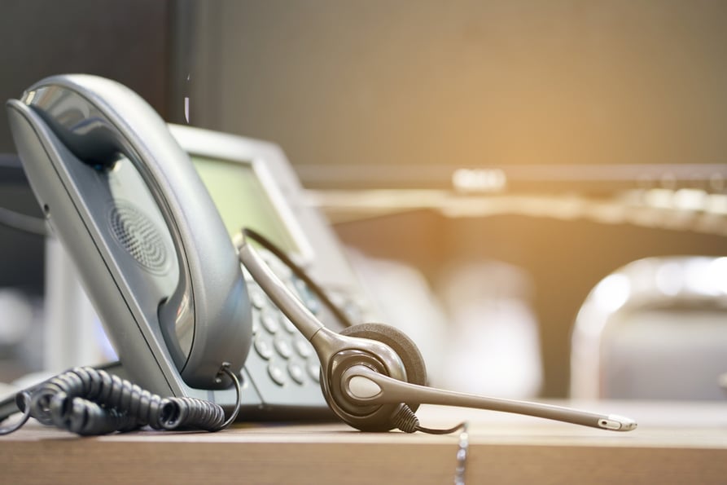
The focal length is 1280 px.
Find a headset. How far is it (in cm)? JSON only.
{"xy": [388, 367], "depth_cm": 58.6}
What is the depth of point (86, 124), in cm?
63.7
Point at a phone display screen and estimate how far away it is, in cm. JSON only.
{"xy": [243, 200], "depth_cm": 83.6}
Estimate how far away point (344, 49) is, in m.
0.919
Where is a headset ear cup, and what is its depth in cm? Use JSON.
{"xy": [397, 346], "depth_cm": 60.1}
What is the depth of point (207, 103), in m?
0.935
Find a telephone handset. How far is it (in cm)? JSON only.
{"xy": [137, 234], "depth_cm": 65.6}
